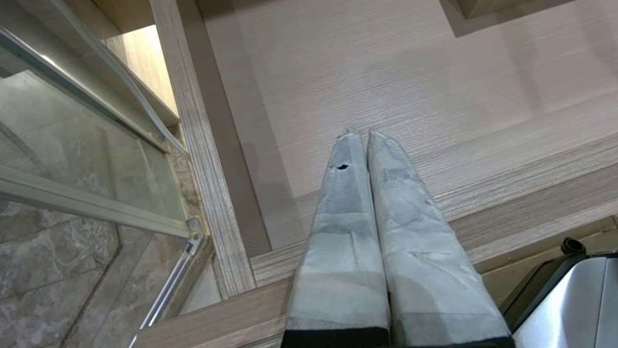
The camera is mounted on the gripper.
Operator: What distance is there between the spot at 194,264 and the spot at 532,25, in centimetres? Just the number.
Robot: 49.4
Operator: Compute the depth of the spot at 466,98 in camera coordinates. Answer in centimetres. Just the number.
Robot: 37.9
Operator: Guess how far the spot at 497,57 is from the lens. Answer in centimetres. Just the number.
Robot: 38.6
Operator: how far away is the spot at 362,18 from the camera in this shot
Answer in centimetres. Just the number.
Robot: 40.0
